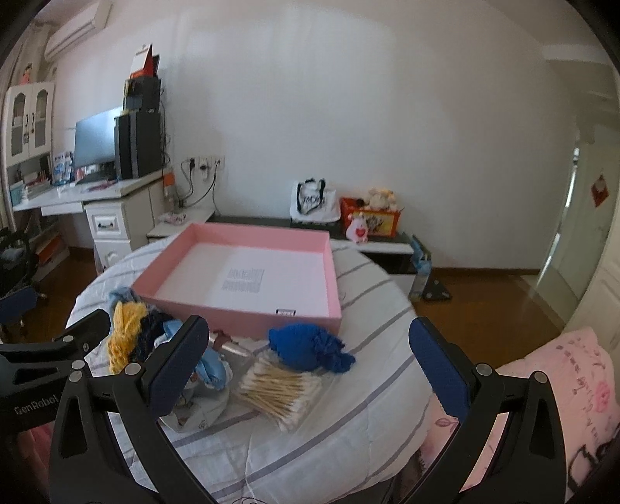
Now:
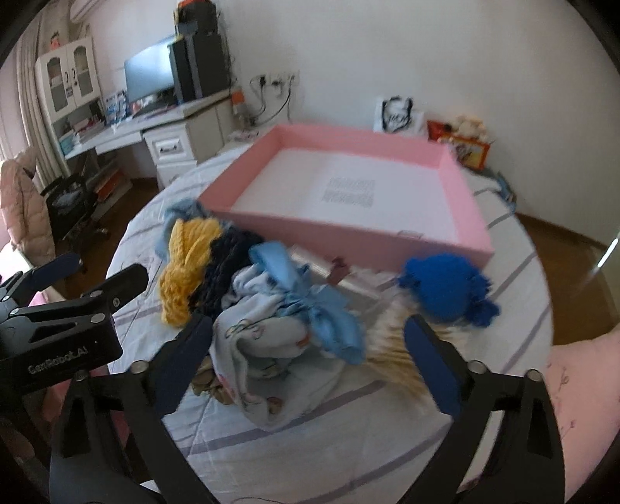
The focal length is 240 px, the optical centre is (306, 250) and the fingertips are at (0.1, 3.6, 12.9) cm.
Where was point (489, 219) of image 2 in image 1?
[360, 290]
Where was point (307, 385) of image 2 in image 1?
[202, 408]
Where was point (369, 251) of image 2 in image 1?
[249, 325]
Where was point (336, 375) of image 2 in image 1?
[222, 403]
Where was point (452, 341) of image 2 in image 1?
[302, 382]
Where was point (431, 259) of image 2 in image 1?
[286, 328]
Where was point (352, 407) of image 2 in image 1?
[238, 427]
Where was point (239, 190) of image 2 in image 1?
[161, 280]
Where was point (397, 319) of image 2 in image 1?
[263, 369]
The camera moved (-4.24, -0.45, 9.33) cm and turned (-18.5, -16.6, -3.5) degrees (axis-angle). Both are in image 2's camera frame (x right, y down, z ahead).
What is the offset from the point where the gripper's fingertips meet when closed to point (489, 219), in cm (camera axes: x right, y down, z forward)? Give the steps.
In image 1: (360, 290)
Lens distortion: too large to triangulate
Depth by eye ≈ 24.0 cm
Right of the camera ≈ 23.5 cm
Down from the camera ≈ -4.0 cm
From the fingertips = (right, down, depth) - fingertips = (23.5, -4.0, 24.0) - (0.1, 3.6, 12.9) = (23.4, -7.6, 11.1) cm
Would closing now pinch that exact spot? no
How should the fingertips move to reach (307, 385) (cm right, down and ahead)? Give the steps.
In image 1: (202, 408)
Lens distortion: too large to triangulate
Depth by eye ≈ 13.3 cm
Right of the camera ≈ 0.1 cm
Down from the camera ≈ 8.5 cm
From the fingertips = (right, down, depth) - fingertips = (0.1, 8.5, 13.3) - (0.1, 3.6, 12.9) = (0.0, 4.9, 0.4) cm
Would closing now pinch that exact spot? no
